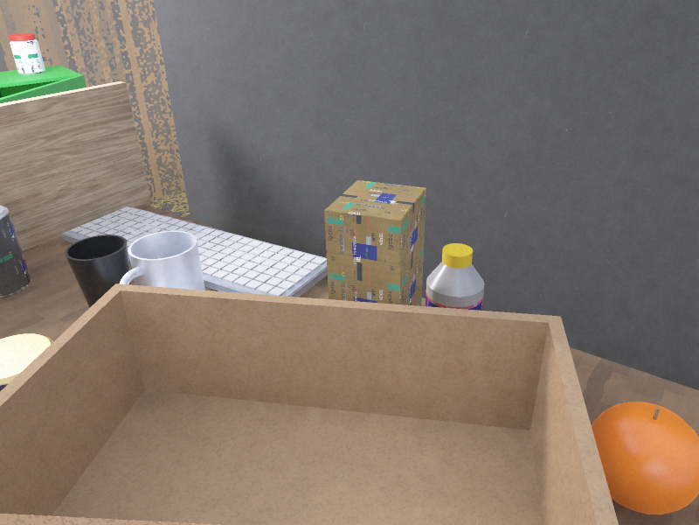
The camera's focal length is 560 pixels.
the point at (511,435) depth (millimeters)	504
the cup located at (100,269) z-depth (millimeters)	656
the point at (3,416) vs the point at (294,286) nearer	point at (3,416)
